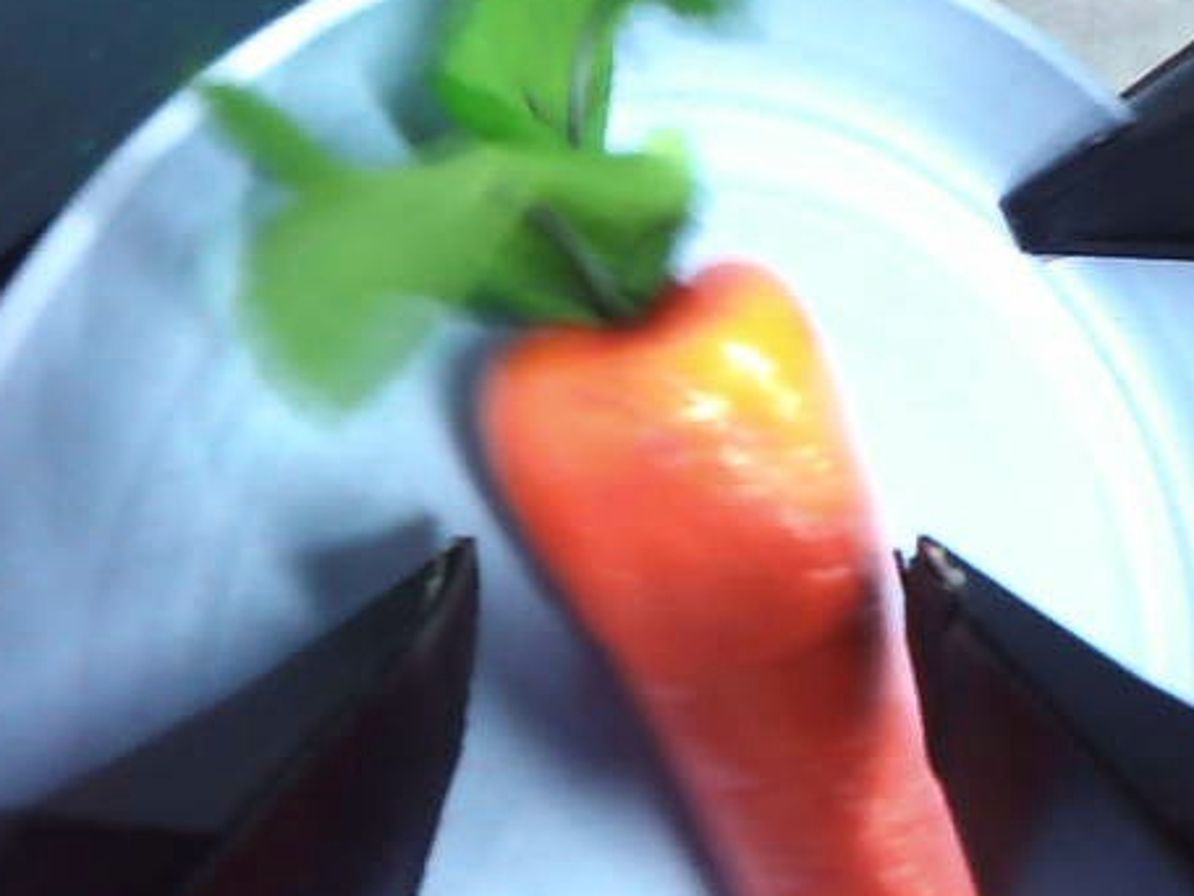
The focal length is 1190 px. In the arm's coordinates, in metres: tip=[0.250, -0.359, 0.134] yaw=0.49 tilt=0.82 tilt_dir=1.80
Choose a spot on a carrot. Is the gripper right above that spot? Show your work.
Carrot: pixel (661, 423)
Spot straight below the gripper: (649, 664)
Gap right in the picture ≈ -0.004 m
Gap up in the picture ≈ 0.025 m
Picture right, in the arm's axes = (cos(yaw), sin(yaw)) = (cos(0.49), sin(0.49)) = (0.882, 0.471)
Picture up, in the arm's axes = (-sin(yaw), cos(yaw)) = (-0.471, 0.882)
Move = gap right · picture right + gap up · picture up = -0.004 · (0.882, 0.471) + 0.025 · (-0.471, 0.882) = (-0.015, 0.020) m
New position = tip + move = (0.250, -0.359) + (-0.015, 0.020) = (0.235, -0.339) m
Distance to move = √((-0.015)² + 0.020²) = 0.025 m
Lined up (within 0.02 m)? 0.025 ≥ 0.02, so no
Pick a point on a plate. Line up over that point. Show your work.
Plate: pixel (132, 527)
Spot straight below the gripper: (649, 664)
Gap right in the picture ≈ -0.063 m
Gap up in the picture ≈ 0.016 m
Picture right, in the arm's axes = (cos(yaw), sin(yaw)) = (cos(0.49), sin(0.49)) = (0.882, 0.471)
Picture up, in the arm's axes = (-sin(yaw), cos(yaw)) = (-0.471, 0.882)
Move = gap right · picture right + gap up · picture up = -0.063 · (0.882, 0.471) + 0.016 · (-0.471, 0.882) = (-0.063, -0.016) m
New position = tip + move = (0.250, -0.359) + (-0.063, -0.016) = (0.187, -0.375) m
Distance to move = √((-0.063)² + (-0.016)²) = 0.065 m
Already lined up (within 0.02 m)? 0.065 ≥ 0.02, so no
